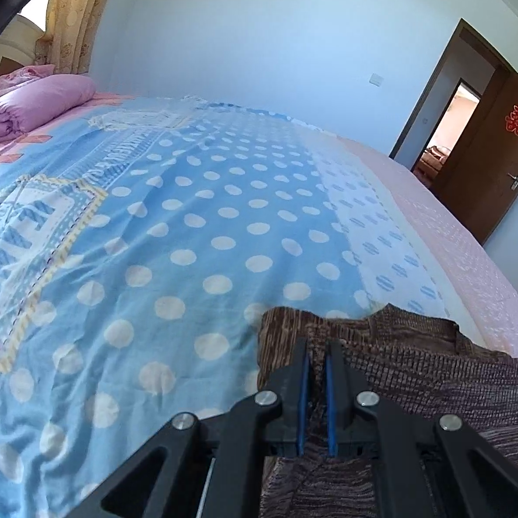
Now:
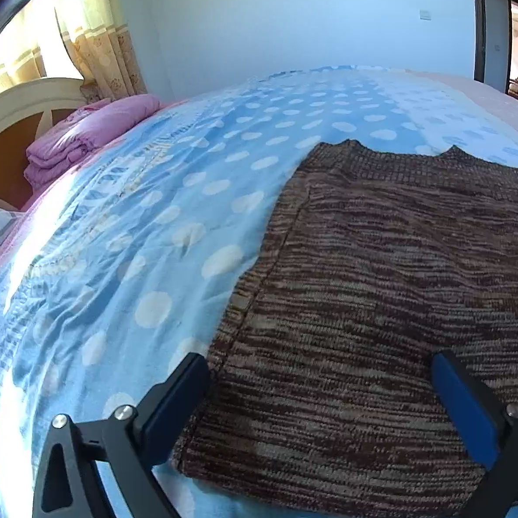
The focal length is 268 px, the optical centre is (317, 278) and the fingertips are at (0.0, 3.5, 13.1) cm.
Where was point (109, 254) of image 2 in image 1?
[61, 377]
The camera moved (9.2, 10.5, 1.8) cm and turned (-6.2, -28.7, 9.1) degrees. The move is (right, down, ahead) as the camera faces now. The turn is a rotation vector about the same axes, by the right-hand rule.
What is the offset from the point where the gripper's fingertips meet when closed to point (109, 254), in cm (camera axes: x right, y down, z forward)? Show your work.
Same point in image 1: (61, 377)
Lens distortion: too large to triangulate
Estimated depth ≈ 19.3 cm
Right of the camera ≈ -19.3 cm
Down from the camera ≈ -2.3 cm
Offset = (right, down, depth) - fingertips = (-19.3, -2.3, 19.3) - (0.0, 3.5, 13.1) = (-19.3, -5.8, 6.2) cm
Between the fingers? no
